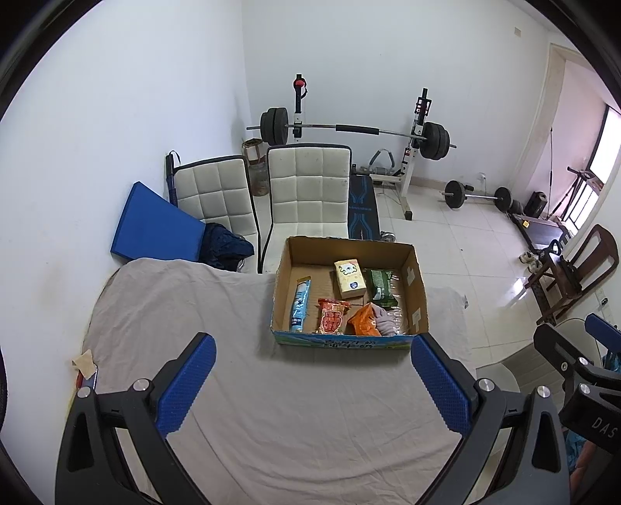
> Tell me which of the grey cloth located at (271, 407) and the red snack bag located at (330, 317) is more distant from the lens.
the red snack bag
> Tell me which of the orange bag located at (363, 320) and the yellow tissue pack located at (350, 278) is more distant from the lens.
the yellow tissue pack
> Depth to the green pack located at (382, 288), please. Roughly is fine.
54 cm
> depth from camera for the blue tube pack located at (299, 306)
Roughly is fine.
55 cm
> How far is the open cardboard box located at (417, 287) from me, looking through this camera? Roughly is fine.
51 cm
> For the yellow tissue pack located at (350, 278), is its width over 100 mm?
no
